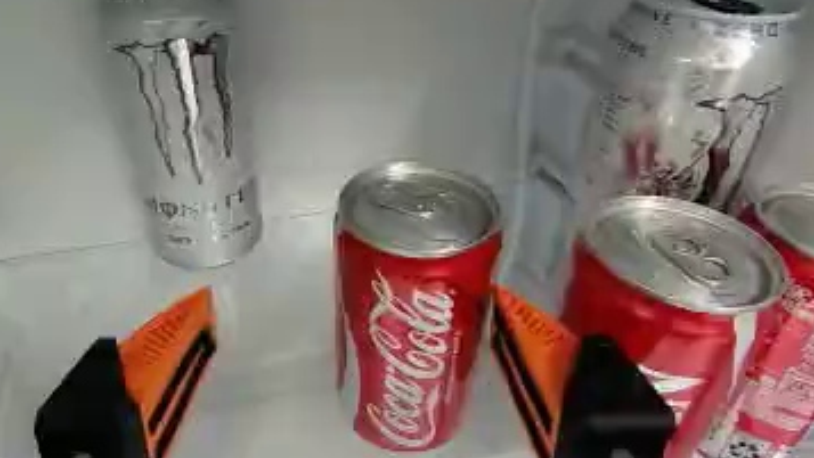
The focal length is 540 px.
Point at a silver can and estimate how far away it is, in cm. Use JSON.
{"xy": [167, 14], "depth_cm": 23.5}
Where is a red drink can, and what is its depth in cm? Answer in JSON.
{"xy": [673, 281], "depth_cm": 15.3}
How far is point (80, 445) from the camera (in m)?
0.116
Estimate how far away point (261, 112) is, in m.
0.333
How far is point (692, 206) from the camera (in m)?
0.180
